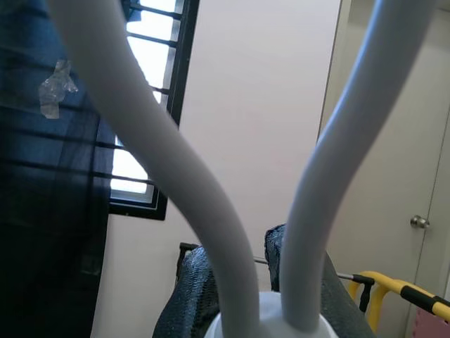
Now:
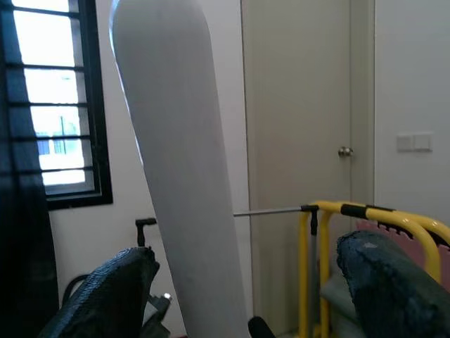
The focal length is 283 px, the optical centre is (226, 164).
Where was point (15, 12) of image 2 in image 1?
[129, 38]
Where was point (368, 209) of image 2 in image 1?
[436, 303]
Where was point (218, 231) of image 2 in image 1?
moved
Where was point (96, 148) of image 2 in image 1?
hidden
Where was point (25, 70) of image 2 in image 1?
hidden
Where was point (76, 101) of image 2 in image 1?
hidden
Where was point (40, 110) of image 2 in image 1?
hidden
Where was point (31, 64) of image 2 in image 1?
hidden
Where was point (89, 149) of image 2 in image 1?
hidden
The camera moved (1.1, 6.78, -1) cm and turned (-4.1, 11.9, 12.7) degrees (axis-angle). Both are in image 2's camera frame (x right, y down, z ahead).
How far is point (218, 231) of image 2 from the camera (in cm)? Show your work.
In image 1: it moved, so can't triangulate
Depth by eye ≈ 8.4 cm
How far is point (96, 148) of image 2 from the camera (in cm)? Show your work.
In image 1: hidden, so can't triangulate
Depth by eye ≈ 102.7 cm
